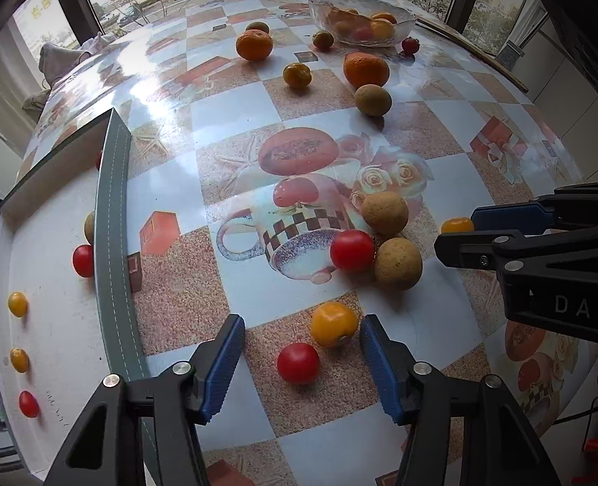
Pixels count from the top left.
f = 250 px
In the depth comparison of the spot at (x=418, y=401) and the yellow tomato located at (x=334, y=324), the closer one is the spot at (x=418, y=401).
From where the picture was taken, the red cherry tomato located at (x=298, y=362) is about 101 mm away.
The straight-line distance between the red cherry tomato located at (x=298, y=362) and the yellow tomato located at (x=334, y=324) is 23 mm.
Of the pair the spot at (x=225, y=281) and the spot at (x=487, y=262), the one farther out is the spot at (x=225, y=281).
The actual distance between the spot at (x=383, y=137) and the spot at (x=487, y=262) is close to 115 mm.
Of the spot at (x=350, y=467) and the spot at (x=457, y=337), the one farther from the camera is the spot at (x=457, y=337).
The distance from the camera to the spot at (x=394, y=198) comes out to 120 mm.
